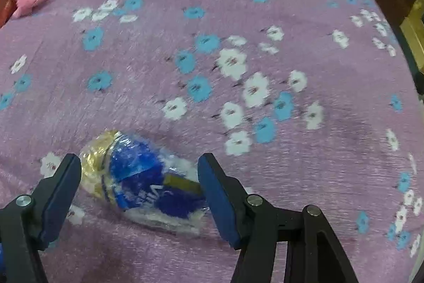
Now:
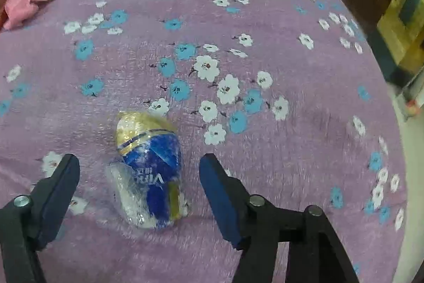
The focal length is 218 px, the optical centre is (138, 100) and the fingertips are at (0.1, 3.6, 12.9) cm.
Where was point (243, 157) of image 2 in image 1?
[268, 172]
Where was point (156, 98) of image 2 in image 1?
[172, 97]
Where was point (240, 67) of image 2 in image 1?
[269, 64]
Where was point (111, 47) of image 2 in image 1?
[123, 36]
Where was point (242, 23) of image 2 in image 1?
[271, 14]
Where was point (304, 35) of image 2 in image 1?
[337, 32]
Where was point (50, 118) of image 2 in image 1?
[52, 114]
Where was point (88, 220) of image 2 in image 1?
[94, 221]
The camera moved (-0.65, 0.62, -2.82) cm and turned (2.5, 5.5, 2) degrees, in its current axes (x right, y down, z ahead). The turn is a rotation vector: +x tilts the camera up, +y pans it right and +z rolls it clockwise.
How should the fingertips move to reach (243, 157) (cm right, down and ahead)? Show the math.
In image 1: (268, 172)
Lens distortion: too large to triangulate
Estimated depth ≈ 16.1 cm
Right of the camera ≈ 8.7 cm
Down from the camera ≈ 4.7 cm
Offset = (right, down, depth) - fingertips = (8.7, 4.7, 16.1) - (0.1, 3.6, 12.9) = (8.6, 1.1, 3.2) cm
If I closed now, would that point be between the fingertips? no
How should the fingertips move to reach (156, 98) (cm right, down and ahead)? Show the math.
In image 1: (172, 97)
Lens distortion: small
With the camera's turn undone = (172, 97) rotated by (-2.5, -5.5, -2) degrees = (151, 106)
Parallax in y = 106 - 98 = 8 px, too small to triangulate
Estimated depth ≈ 19.9 cm
Right of the camera = (x - centre x) · depth / focal length = (156 - 138) · 19.9 / 218 = 1.6 cm
Down from the camera = (y - centre y) · depth / focal length = (98 - 100) · 19.9 / 218 = -0.2 cm
Offset = (right, down, depth) - fingertips = (1.6, -0.2, 19.9) - (0.1, 3.6, 12.9) = (1.5, -3.8, 7.0) cm
If I closed now, would that point be between the fingertips? no
